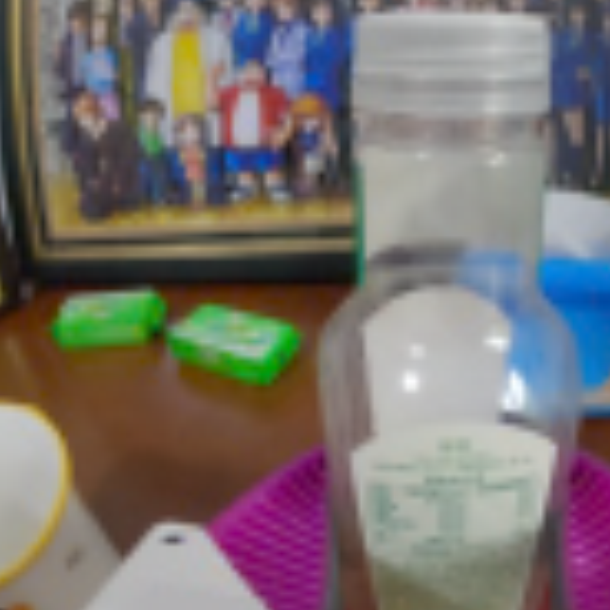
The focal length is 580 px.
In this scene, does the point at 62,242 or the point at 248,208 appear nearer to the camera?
the point at 248,208

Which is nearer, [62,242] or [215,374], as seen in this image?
[215,374]

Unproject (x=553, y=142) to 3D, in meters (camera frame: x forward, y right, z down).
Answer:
(0.395, 0.185, -0.121)

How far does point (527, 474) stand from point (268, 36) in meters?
0.385

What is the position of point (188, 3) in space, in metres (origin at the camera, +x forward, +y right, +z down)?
(0.401, -0.101, -0.225)

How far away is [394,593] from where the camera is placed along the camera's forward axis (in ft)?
0.400

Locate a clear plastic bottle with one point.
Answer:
(447,348)

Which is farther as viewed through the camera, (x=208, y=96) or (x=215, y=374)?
(x=208, y=96)

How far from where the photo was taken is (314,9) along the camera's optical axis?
0.389m

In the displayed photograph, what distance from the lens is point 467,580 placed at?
11.5 cm

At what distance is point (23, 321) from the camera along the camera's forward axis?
454 millimetres

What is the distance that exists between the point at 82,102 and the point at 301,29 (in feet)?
0.640

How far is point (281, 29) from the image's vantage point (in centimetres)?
39.8

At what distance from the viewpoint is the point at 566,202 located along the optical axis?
0.270 m

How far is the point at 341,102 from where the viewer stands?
410 mm

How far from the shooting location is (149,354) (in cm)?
39.7

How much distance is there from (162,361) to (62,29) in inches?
11.29

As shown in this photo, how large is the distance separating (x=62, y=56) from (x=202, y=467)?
1.149 ft
